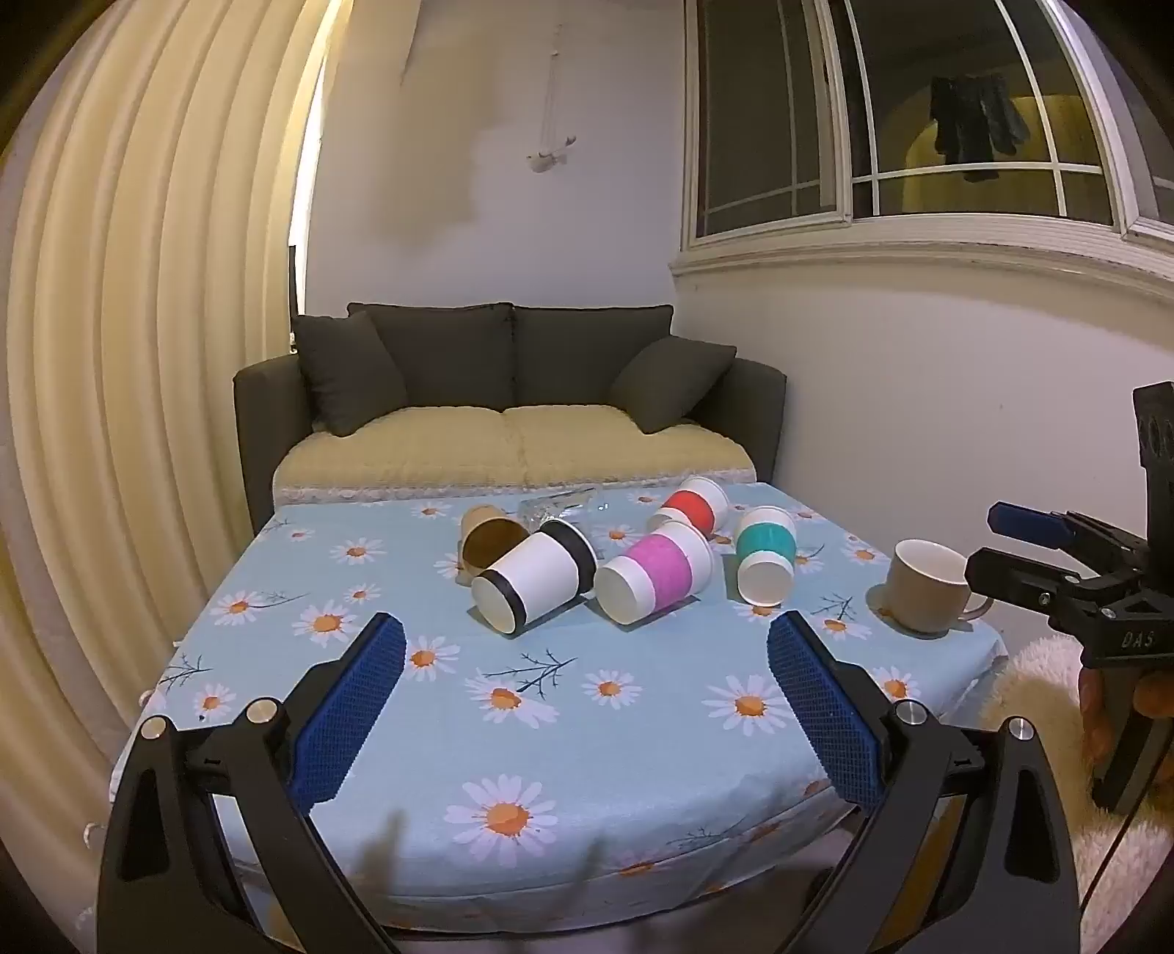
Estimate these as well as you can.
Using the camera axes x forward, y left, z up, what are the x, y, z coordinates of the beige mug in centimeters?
(32.4, -30.9, -8.7)
